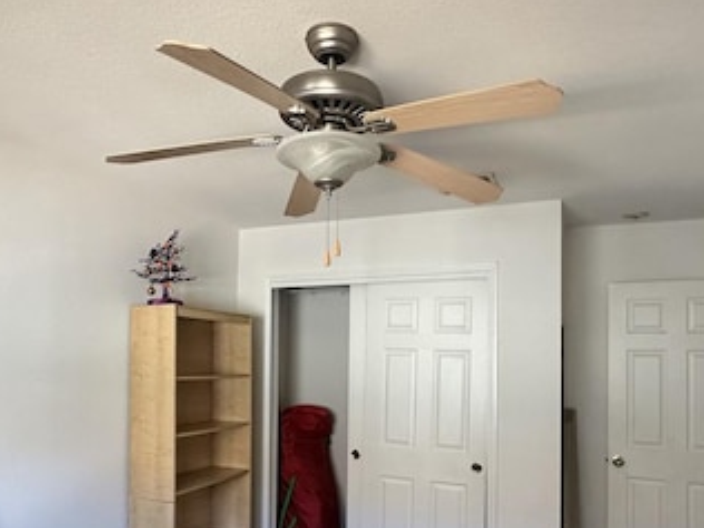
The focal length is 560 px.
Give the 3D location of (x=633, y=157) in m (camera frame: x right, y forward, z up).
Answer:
(1.18, 2.46, 0.42)

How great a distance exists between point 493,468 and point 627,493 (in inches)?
39.0

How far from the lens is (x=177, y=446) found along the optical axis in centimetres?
305

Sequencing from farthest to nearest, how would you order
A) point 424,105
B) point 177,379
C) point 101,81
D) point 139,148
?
point 177,379 → point 139,148 → point 101,81 → point 424,105

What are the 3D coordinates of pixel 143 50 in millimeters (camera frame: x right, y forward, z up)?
(-591, 1705, 586)

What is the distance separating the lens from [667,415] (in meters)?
3.29

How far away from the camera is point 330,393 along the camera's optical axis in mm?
4161

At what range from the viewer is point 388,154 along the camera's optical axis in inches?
67.0

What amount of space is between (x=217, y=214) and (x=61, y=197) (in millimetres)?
1026

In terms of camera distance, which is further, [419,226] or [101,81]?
[419,226]

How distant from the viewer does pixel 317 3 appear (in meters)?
1.47

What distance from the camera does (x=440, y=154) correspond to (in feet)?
8.01

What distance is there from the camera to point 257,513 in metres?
3.54

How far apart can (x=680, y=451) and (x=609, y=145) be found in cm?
202

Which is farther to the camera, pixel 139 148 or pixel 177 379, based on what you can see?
pixel 177 379

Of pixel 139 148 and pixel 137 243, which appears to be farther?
pixel 137 243

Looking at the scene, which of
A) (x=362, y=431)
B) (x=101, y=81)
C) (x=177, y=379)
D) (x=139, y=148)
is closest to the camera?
(x=101, y=81)

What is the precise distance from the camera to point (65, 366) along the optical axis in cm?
254

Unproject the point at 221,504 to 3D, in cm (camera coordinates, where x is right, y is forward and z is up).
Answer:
(-84, 345, -157)

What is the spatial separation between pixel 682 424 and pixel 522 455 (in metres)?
1.06

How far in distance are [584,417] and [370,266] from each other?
1.69 meters

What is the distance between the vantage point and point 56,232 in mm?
2585

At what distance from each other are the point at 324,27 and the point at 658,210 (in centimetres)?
252
